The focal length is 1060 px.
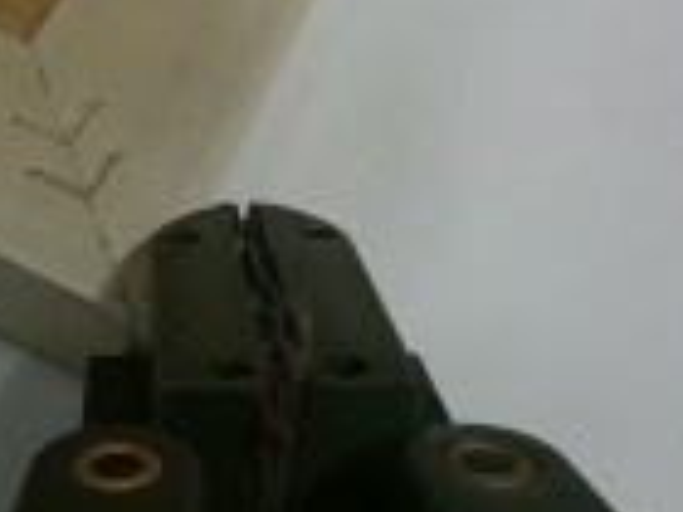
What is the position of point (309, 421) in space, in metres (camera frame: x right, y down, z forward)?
(-0.003, 0.012, 0.078)

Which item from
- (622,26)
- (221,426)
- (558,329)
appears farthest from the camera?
(622,26)

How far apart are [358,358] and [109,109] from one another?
0.04 m

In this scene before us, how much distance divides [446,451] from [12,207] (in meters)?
0.04

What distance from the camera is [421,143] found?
13.6 centimetres

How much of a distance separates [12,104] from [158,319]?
0.03 m

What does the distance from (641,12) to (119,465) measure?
0.11 m

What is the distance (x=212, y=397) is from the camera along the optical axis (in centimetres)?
7.7

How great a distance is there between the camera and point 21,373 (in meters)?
0.10

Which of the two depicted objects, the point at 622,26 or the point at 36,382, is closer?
the point at 36,382

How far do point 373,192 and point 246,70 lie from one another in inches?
0.93

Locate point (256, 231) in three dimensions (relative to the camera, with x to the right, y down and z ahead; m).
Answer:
(-0.008, -0.002, 0.100)

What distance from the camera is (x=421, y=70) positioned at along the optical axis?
5.57 inches

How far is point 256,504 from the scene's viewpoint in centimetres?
7.9

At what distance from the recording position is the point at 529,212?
0.446 feet

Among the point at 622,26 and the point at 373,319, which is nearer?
the point at 373,319

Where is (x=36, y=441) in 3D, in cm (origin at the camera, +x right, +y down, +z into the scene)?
(-3.1, 1.9, 10.3)

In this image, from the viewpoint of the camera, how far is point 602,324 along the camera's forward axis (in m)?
0.13

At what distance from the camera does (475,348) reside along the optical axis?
0.12 meters

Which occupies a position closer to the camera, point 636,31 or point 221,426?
point 221,426

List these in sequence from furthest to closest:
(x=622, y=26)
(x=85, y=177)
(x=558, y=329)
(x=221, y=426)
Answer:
(x=622, y=26) → (x=558, y=329) → (x=85, y=177) → (x=221, y=426)

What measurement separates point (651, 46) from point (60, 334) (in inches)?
3.83

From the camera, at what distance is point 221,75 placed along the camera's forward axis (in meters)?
0.11
